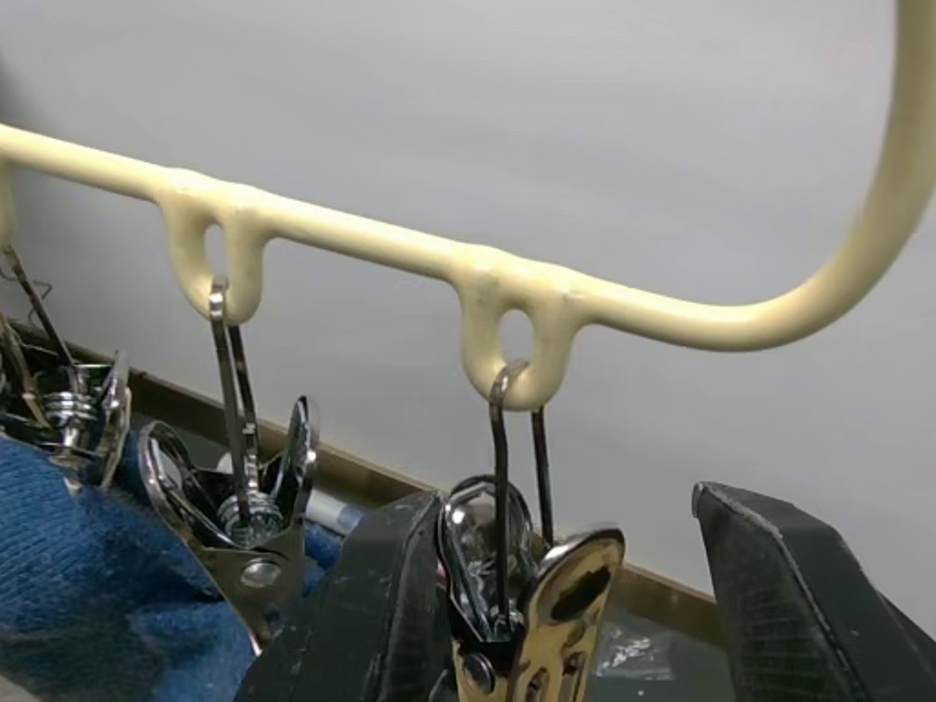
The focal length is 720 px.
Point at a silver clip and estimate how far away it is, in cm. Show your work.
Pixel: (528, 593)
Edge pixels: (448, 612), (603, 605)
Size in the image = √((603 - 448)² + (612 - 605)²) = 155 px
True size ≈ 2.5 cm
Depth = focal length · true size / size in the image = 720 · 2.5 / 155 = 11.6 cm
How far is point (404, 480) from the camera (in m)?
0.978
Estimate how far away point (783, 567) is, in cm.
7.5
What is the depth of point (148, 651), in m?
0.153
